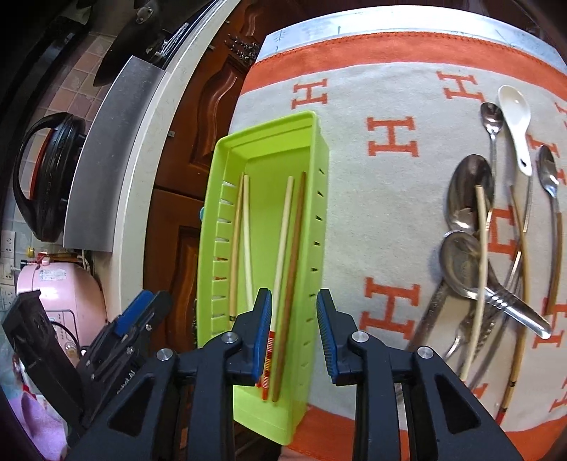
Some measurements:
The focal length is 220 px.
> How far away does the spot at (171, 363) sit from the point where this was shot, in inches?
2.4 in.
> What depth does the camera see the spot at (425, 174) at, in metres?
0.149 m.
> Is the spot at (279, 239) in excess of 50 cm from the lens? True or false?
False.
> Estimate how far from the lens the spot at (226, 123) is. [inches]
15.4 in.
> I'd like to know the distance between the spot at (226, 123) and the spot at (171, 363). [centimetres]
45.4 cm.
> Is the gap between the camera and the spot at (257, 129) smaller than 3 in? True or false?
False.
